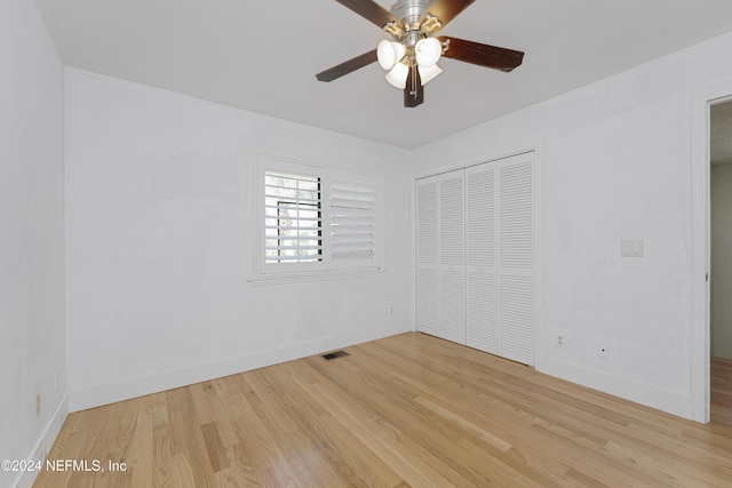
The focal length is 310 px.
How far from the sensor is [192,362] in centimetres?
269

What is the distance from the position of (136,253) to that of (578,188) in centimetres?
365

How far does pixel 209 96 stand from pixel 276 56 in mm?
918

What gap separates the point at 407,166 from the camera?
4.29 m

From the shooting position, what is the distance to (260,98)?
9.02ft

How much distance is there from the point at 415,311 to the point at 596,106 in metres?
2.92

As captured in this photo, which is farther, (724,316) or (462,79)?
(724,316)

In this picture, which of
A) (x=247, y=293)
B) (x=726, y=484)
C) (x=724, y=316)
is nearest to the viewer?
(x=726, y=484)

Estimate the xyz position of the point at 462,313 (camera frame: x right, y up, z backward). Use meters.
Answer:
(1.13, -0.81, -3.65)

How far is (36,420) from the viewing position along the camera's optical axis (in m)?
1.65

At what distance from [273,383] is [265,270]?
104 centimetres

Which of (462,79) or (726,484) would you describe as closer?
(726,484)

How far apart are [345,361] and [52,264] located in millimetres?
2379

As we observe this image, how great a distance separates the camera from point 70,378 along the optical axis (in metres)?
2.22

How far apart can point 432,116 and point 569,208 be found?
1.52 metres

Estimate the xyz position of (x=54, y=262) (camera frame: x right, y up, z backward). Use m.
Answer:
(-1.97, -0.12, -1.98)

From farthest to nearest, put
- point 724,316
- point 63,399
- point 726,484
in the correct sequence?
1. point 724,316
2. point 63,399
3. point 726,484

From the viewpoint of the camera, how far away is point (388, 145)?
407cm

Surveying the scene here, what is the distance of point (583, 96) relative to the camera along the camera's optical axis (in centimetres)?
261

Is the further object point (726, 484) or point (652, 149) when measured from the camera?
point (652, 149)

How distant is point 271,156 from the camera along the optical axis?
3.12 m

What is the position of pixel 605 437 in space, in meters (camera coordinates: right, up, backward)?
(1.46, -1.18, -1.91)

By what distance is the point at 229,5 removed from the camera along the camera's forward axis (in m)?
1.68
